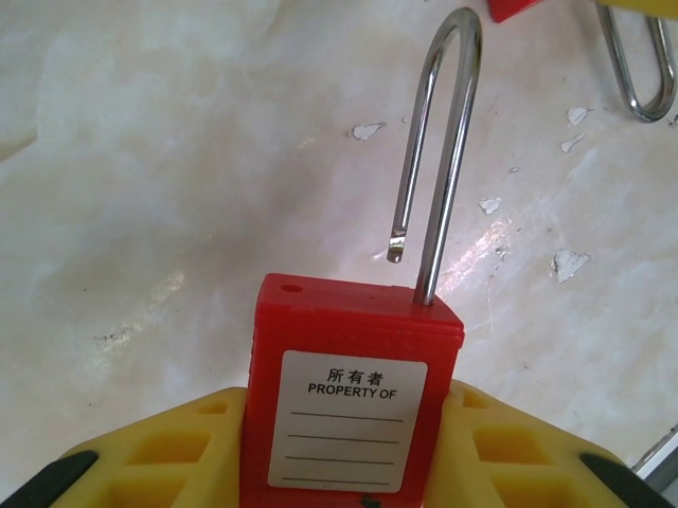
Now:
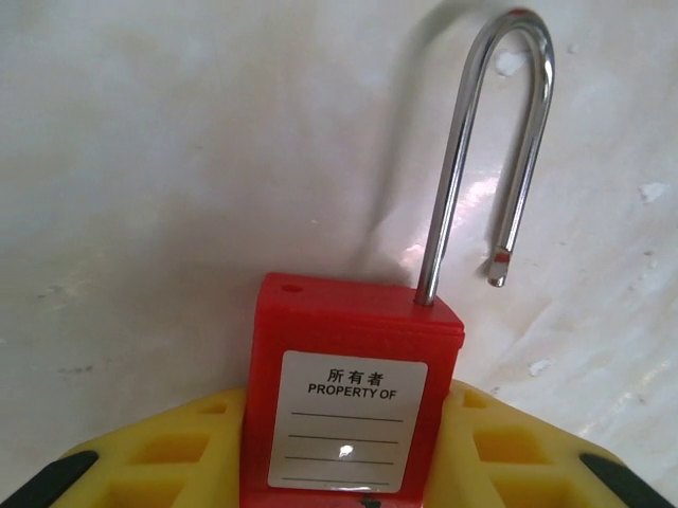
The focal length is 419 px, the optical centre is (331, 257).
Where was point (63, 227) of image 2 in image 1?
[98, 247]
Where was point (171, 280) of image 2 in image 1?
[161, 278]
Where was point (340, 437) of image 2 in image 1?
moved
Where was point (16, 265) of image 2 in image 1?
[72, 270]
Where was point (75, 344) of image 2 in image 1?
[104, 320]
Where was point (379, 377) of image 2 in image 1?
moved
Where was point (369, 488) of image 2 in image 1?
moved
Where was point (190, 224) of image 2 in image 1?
[171, 242]
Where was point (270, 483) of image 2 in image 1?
moved
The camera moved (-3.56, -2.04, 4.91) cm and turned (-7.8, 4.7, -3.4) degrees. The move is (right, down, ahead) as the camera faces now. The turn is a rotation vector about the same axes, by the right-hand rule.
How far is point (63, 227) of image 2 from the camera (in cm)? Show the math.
In image 1: (98, 247)
Lens distortion: small
Without the rotation = (98, 247) rotated by (7.8, -4.7, 3.4) degrees = (49, 171)
Parallax in y = 171 − 227 = -56 px
Pixels from centre = 171 − 257 = -86 px
Depth = (focal length × move down − pixels from centre × move ahead) / parallax = (419 × (-2.04) − (-86) × 4.91) / (-56) = (-854.76 − (-422.26)) / (-56) = -432.5 / (-56) = 7.7 cm
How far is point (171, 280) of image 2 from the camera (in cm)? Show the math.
In image 1: (161, 278)
Lens distortion: small
Without the rotation = (161, 278) rotated by (7.8, -4.7, 3.4) degrees = (119, 209)
Parallax in y = 209 − 280 = -71 px
Pixels from centre = 209 − 257 = -48 px
Depth = (focal length × move down − pixels from centre × move ahead) / parallax = (419 × (-2.04) − (-48) × 4.91) / (-71) = (-854.76 − (-235.68)) / (-71) = -619.08 / (-71) = 8.7 cm
